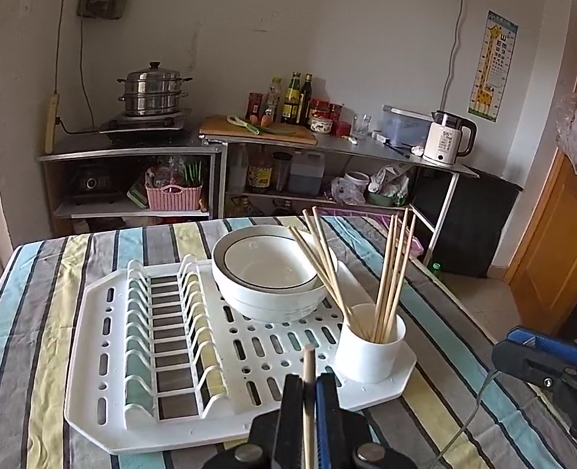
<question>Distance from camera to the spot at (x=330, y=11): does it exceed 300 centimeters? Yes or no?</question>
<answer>No</answer>
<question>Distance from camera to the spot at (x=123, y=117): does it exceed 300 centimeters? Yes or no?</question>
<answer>No</answer>
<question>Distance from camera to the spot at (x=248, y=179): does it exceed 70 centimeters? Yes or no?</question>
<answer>Yes</answer>
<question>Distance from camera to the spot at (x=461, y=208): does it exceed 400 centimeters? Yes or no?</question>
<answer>No</answer>
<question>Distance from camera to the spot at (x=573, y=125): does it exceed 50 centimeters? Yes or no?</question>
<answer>Yes</answer>
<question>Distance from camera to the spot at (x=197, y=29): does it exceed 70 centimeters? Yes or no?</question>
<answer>Yes</answer>
